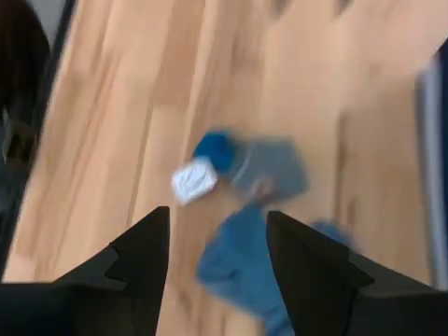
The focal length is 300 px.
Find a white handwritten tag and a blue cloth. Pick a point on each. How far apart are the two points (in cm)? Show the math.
White handwritten tag: pixel (195, 177), depth ≈ 33.0 cm
Blue cloth: pixel (214, 148), depth ≈ 33.5 cm
Offset across the image ≈ 3.8 cm
Depth offset = 33.5 − 33.0 = 0.5 cm
Total distance = √(offset across the image² + depth offset²) = √(3.8² + 0.5²) = 3.8 cm
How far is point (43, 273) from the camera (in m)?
0.326
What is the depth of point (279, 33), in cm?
38.2
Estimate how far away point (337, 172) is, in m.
0.333
